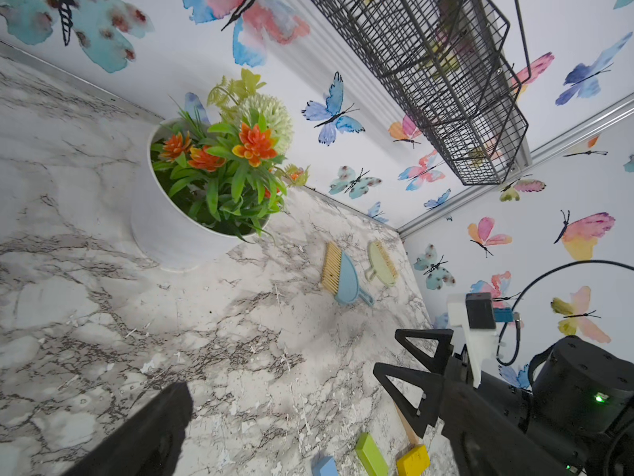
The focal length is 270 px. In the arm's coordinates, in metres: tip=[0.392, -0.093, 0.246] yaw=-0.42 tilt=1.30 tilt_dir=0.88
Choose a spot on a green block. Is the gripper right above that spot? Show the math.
Green block: at (371, 452)
Where the gripper would land: (121, 449)
Gap right in the image ~ 0.333 m
Gap up in the image ~ 0.019 m
Image right, in the arm's axes = (cos(yaw), sin(yaw)) = (cos(-0.42), sin(-0.42)) = (0.913, -0.408)
Image up, in the arm's axes = (-sin(yaw), cos(yaw)) = (0.408, 0.913)
Move = gap right * image right + gap up * image up = 0.333 * (0.913, -0.408) + 0.019 * (0.408, 0.913) = (0.312, -0.119) m
Target = tip + move = (0.392, -0.093) + (0.312, -0.119) = (0.704, -0.212) m
Length of the move = sqrt(0.312**2 + (-0.119)**2) = 0.334 m
Lined up (within 0.02 m)? 0.334 >= 0.02, so no
